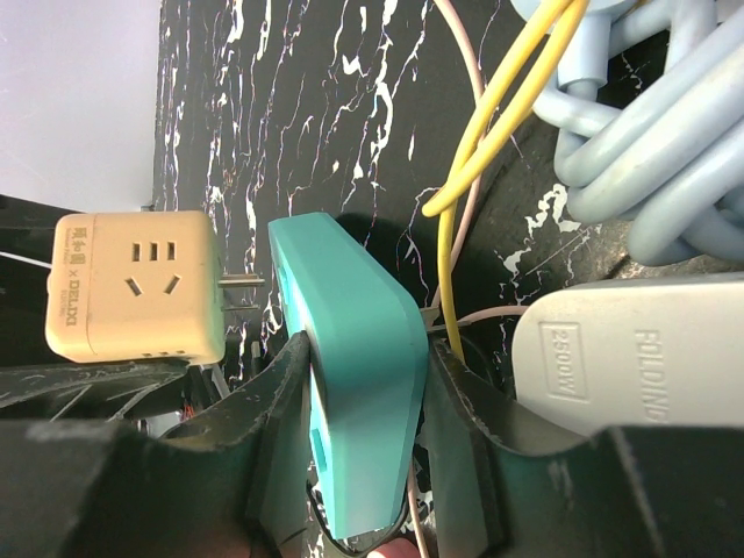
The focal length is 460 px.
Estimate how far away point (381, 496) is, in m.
0.17
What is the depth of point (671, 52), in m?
0.08
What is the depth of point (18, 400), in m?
0.17
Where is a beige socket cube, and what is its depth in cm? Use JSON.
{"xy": [133, 287], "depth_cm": 17.0}
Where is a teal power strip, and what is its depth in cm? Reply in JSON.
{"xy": [360, 319], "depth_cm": 12.4}
